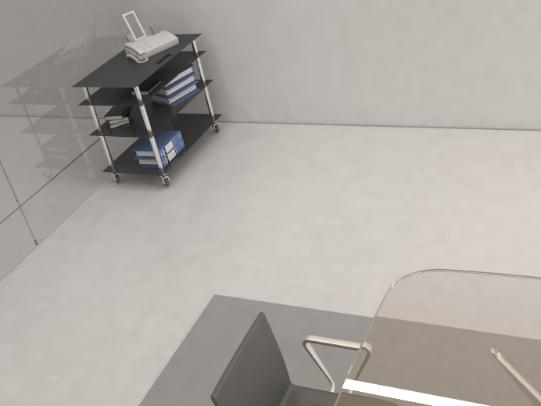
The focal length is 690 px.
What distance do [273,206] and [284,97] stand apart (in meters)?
1.26

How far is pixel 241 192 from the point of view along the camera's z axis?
500cm

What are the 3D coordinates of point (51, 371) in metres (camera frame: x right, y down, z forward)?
(-1.19, 0.91, 3.81)

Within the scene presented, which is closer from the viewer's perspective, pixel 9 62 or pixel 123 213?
pixel 9 62

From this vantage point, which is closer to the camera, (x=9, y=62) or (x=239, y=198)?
(x=9, y=62)

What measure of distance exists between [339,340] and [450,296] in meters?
0.46

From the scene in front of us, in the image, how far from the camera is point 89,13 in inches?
204

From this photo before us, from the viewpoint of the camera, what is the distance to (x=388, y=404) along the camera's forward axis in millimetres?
2294

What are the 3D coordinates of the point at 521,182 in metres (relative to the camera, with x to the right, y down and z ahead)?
(1.62, -0.13, 4.45)

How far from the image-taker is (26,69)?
4.67m

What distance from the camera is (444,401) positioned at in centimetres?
226

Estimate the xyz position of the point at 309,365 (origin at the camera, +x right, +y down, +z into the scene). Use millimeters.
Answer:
(193, 808, 3482)

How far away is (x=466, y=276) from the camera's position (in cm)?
273

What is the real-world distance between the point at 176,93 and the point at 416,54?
185 cm

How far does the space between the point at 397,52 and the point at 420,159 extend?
816 millimetres

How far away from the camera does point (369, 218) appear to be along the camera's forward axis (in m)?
4.43

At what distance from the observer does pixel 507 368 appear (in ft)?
7.62

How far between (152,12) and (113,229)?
1936 mm

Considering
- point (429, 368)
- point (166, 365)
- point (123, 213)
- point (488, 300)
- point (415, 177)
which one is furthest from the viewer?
point (123, 213)

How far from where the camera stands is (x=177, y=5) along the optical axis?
556 centimetres

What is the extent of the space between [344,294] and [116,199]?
2.15 m

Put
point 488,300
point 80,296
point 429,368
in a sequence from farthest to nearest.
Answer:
1. point 80,296
2. point 488,300
3. point 429,368

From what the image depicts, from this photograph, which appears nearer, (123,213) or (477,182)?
(477,182)
